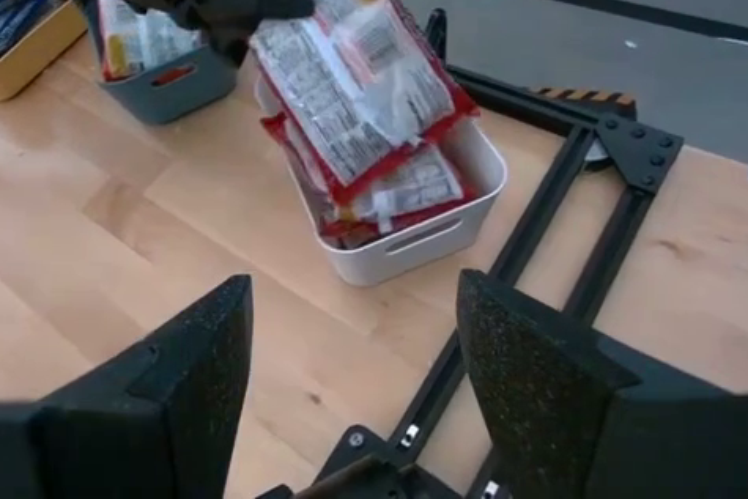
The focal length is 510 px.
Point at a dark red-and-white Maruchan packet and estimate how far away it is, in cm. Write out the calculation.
Location: (362, 87)
Edge pixels: (312, 18), (408, 158)
Size in the image = √((408 - 312)² + (158 - 18)²) = 170 px
Real size ≈ 11.3 cm
Depth = focal length × real size / size in the image = 510 × 11.3 / 170 = 33.9 cm
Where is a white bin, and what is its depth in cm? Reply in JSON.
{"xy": [366, 265], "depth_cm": 37.6}
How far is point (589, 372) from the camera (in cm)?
6.2
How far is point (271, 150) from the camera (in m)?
0.498
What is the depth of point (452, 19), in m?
1.723
